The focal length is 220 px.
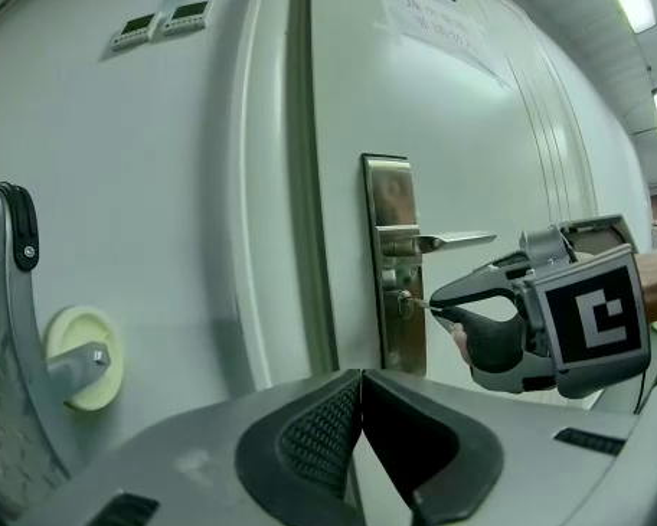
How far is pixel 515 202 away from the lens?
33.4 cm

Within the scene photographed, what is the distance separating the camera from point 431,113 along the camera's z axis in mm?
288

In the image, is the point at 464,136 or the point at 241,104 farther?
the point at 464,136

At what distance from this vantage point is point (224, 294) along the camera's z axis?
25.7 centimetres

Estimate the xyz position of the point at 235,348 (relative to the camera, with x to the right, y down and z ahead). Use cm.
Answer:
(-11.9, 10.7, 25.9)

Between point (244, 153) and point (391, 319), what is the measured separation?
0.277 m

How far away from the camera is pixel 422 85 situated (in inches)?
11.23

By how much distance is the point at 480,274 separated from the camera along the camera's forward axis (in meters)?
0.166

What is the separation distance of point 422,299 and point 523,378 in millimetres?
175

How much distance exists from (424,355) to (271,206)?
0.936 feet

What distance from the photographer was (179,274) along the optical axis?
250 mm

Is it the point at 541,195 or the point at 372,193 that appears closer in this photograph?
the point at 372,193

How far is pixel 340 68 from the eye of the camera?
0.256 meters

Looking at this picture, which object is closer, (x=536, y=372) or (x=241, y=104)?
(x=536, y=372)

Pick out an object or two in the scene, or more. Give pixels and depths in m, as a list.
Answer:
- lock plate [392, 255]: 0.262 m

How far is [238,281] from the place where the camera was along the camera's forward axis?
249mm

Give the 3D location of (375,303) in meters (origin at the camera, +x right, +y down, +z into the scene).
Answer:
(0.058, 0.051, 0.265)

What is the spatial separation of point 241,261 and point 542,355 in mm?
289
